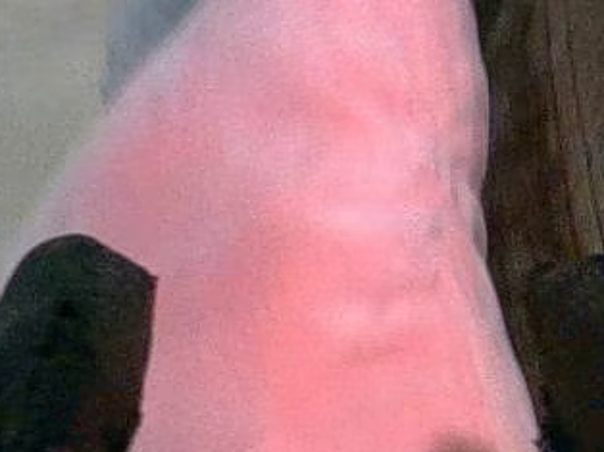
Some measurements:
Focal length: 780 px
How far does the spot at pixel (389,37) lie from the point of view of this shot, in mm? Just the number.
234
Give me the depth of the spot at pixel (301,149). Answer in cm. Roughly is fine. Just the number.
21
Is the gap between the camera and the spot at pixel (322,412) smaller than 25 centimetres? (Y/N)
Y
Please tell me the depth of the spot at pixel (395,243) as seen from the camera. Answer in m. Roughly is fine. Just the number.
0.20
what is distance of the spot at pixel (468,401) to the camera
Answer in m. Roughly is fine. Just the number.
0.18
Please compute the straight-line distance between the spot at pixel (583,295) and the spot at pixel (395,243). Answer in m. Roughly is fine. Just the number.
0.10
